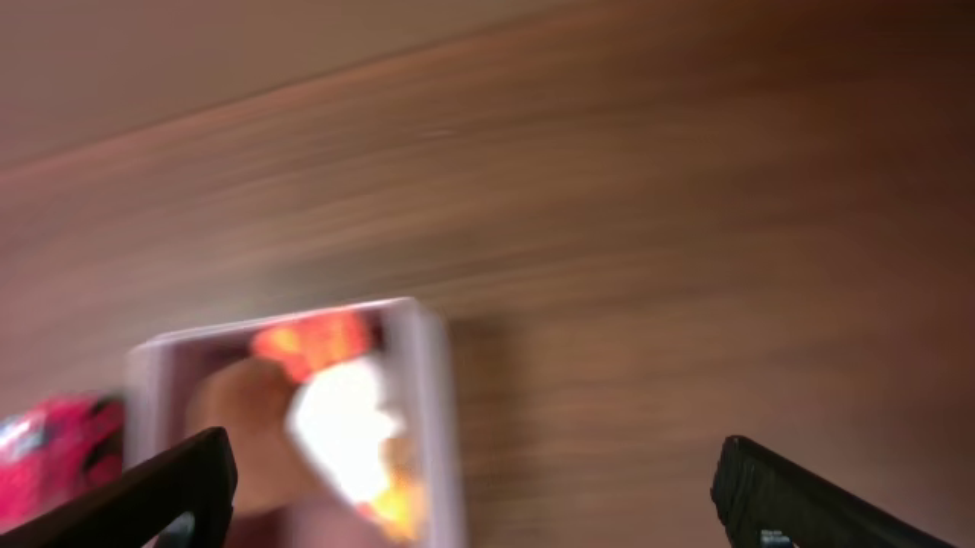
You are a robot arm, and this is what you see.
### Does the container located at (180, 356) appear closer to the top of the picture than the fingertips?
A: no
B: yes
B

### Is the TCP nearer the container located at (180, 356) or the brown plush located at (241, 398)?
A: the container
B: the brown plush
B

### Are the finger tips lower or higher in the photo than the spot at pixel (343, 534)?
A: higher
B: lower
A

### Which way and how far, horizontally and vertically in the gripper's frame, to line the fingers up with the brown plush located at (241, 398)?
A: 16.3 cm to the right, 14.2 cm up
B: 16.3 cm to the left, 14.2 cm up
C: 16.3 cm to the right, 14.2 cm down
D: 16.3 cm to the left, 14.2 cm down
D

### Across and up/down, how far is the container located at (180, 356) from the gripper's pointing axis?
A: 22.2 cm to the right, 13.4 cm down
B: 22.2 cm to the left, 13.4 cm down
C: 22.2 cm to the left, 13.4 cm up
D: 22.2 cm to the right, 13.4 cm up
B

